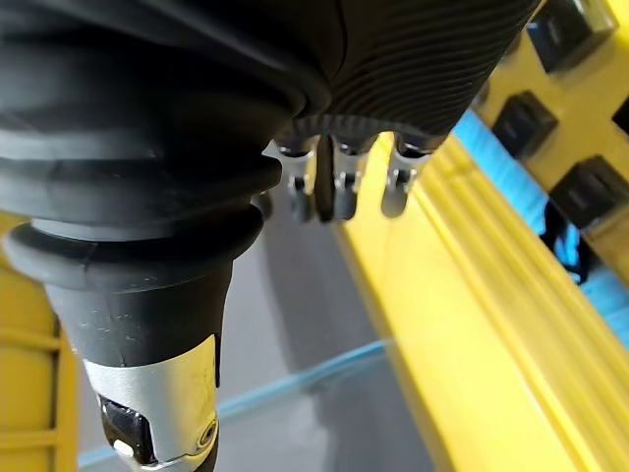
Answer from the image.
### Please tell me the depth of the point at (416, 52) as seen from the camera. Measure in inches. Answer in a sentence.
I'd estimate 2.5 in.

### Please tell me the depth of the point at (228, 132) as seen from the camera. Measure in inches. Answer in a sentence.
I'd estimate 2.1 in.

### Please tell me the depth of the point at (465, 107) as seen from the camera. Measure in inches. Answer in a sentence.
I'd estimate 3.4 in.

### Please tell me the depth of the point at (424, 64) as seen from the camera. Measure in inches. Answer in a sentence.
I'd estimate 2.6 in.

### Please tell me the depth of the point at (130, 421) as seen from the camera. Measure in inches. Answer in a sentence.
I'd estimate 3.1 in.

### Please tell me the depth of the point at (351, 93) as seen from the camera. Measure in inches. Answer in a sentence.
I'd estimate 2.9 in.

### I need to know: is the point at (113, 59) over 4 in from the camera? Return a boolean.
False

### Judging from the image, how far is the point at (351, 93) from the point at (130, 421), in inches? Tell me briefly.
Around 4.0 in, point to point.

